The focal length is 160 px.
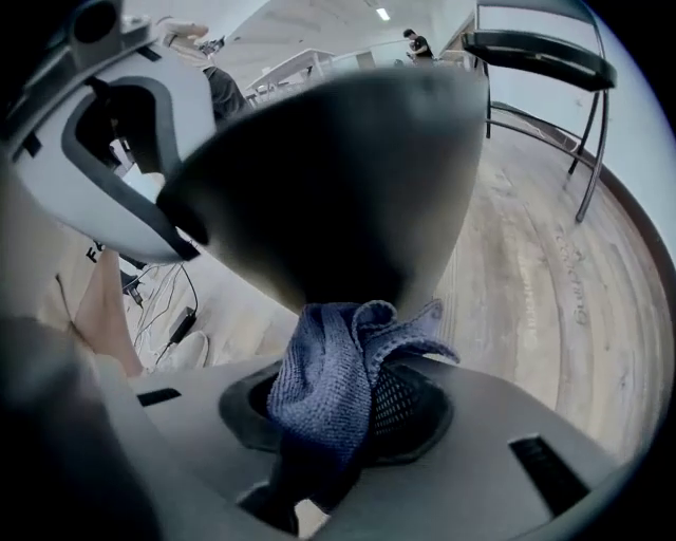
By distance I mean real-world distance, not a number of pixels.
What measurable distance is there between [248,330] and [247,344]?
3.2cm

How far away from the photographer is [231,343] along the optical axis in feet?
0.96

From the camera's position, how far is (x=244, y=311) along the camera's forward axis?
1.092ft

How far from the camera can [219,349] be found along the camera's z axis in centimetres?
29.5

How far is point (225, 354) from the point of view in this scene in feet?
0.93

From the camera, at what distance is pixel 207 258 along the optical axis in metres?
0.55

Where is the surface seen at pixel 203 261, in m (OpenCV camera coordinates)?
(-0.555, -0.026, 0.554)

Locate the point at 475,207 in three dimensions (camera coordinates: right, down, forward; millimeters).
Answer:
(326, -141, 290)

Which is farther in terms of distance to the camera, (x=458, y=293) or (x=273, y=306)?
(x=273, y=306)

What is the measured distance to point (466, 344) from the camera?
17.2 cm

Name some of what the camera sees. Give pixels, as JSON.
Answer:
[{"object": "cloth", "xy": [329, 386]}]

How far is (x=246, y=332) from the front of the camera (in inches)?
11.76

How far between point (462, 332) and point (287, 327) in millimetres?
285

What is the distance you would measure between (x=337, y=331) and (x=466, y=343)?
0.22 m

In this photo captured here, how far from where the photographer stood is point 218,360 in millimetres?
279

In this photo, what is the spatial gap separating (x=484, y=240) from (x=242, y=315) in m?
0.54

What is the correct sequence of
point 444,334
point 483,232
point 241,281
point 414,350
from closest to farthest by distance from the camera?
point 414,350, point 444,334, point 483,232, point 241,281
